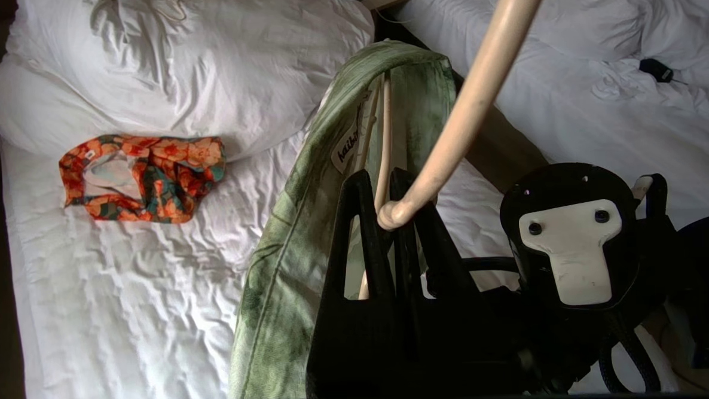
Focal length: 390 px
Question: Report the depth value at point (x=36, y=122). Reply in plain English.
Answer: Maybe 105.3 cm.

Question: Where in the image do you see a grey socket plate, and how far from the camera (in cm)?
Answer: This photo doesn't show any grey socket plate.

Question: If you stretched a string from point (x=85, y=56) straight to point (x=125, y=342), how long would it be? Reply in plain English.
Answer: Just about 67.7 cm.

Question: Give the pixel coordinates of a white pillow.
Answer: (x=203, y=56)

